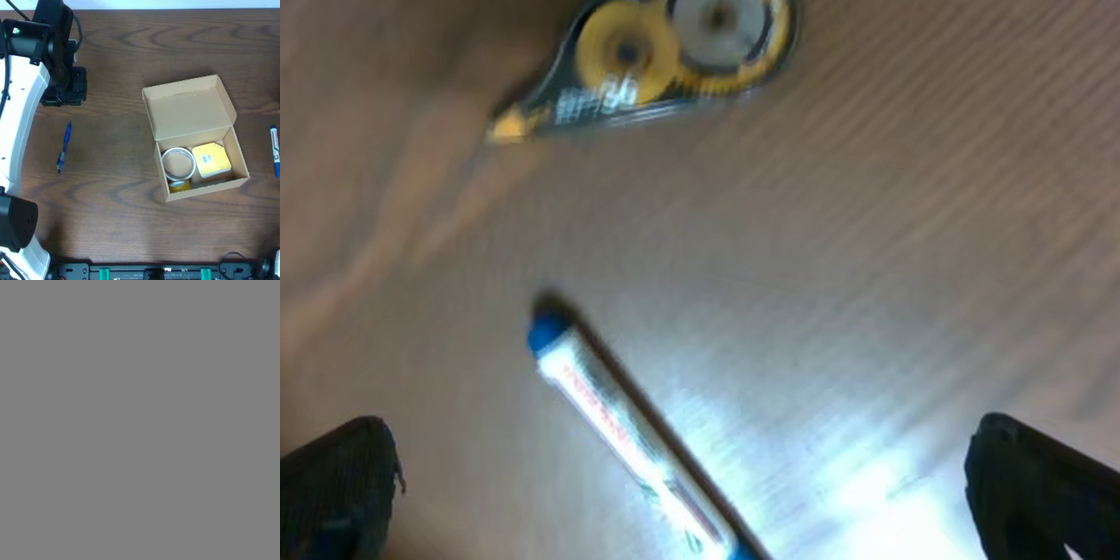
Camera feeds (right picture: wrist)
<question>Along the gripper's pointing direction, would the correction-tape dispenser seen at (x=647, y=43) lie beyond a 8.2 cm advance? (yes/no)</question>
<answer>Yes</answer>
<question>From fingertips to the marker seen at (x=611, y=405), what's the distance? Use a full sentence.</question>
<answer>The marker seen at (x=611, y=405) sits 96 mm from the gripper's fingertips.</answer>
